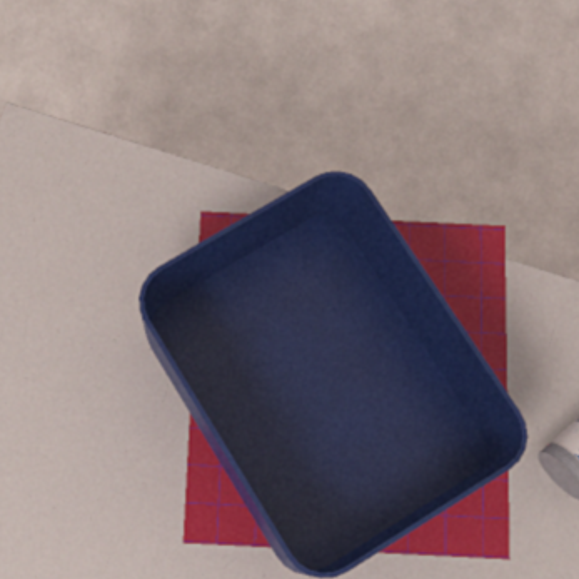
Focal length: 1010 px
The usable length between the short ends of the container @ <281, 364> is 13 inches.
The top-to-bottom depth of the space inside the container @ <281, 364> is 5 inches.
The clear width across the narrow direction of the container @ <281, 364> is 10 inches.
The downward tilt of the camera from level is 74 deg.
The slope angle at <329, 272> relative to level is 0 deg.
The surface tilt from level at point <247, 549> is 2 deg.
